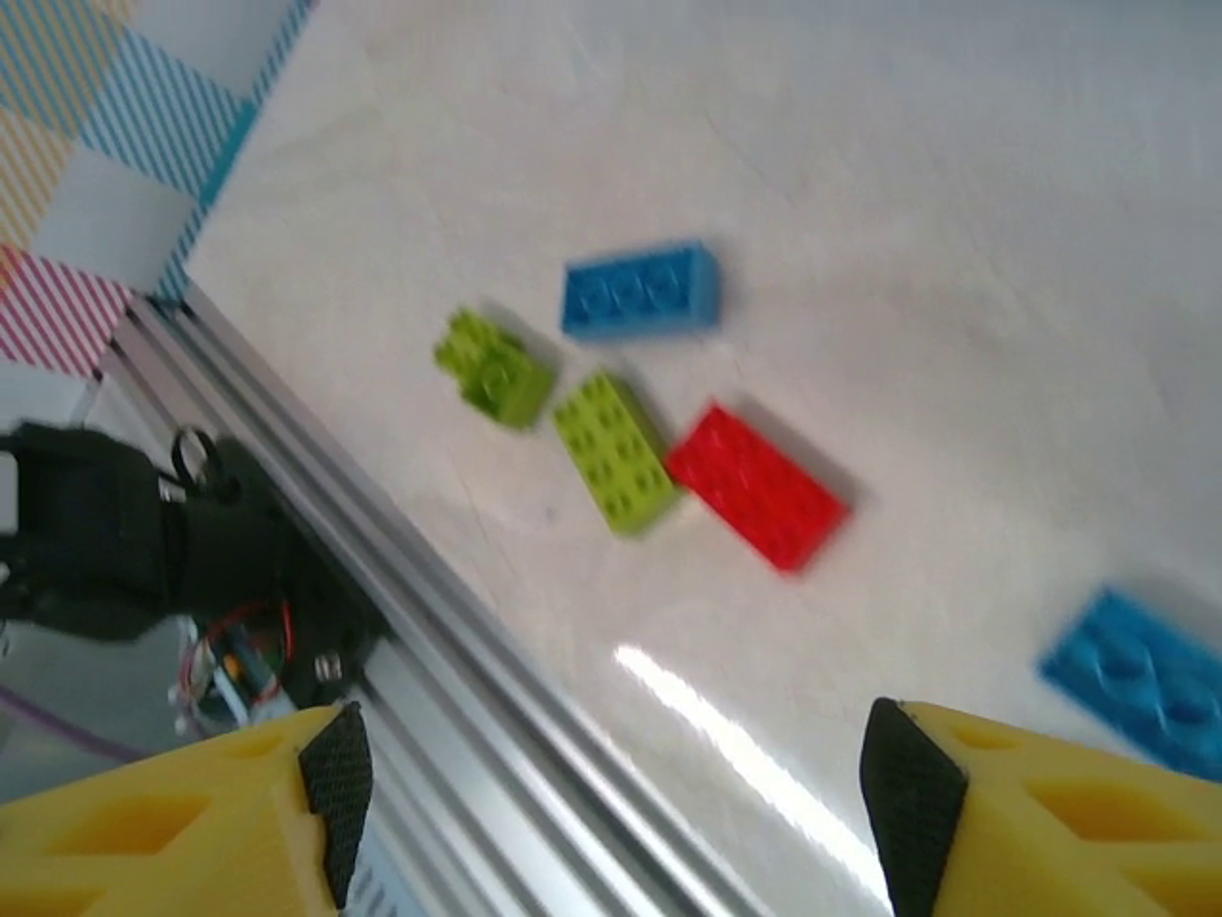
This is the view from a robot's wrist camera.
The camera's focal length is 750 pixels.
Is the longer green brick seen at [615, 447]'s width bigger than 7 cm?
no
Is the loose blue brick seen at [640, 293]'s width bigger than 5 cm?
no
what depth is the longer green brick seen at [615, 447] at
Estimated at 29.4 cm.
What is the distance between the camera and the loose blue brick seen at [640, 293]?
Estimated at 30.2 cm.
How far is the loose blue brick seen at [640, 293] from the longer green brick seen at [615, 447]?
6.4 cm or so.
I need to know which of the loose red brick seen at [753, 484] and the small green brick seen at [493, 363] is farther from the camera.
The small green brick is more distant.
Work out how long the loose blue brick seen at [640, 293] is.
About 6.8 cm.
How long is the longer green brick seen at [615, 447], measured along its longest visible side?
I'd put the longer green brick seen at [615, 447] at 6.5 cm.
